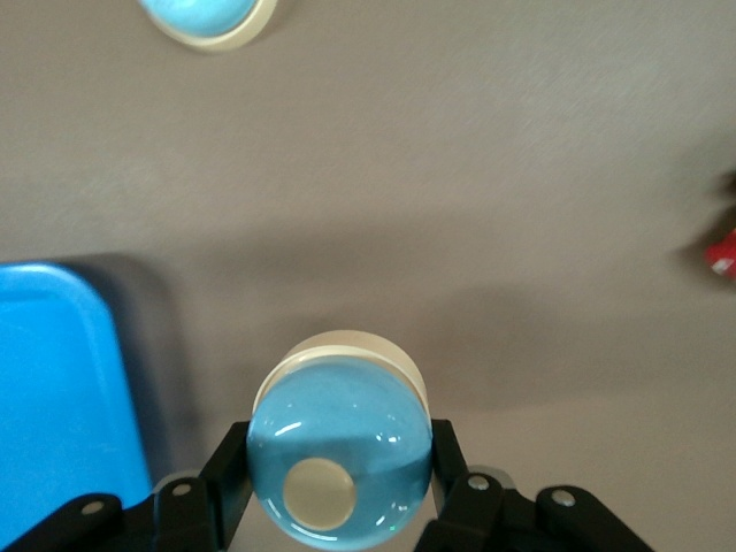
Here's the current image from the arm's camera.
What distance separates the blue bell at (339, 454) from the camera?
About 12.0 cm
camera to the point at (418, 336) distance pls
About 23.0 cm
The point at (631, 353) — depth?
About 22.0 cm
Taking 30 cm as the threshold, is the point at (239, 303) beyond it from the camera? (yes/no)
No
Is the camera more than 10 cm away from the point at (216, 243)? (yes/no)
Yes
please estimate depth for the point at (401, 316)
About 23.0 cm
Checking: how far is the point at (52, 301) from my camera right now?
About 24.5 cm
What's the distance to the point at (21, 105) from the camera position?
About 23.1 cm
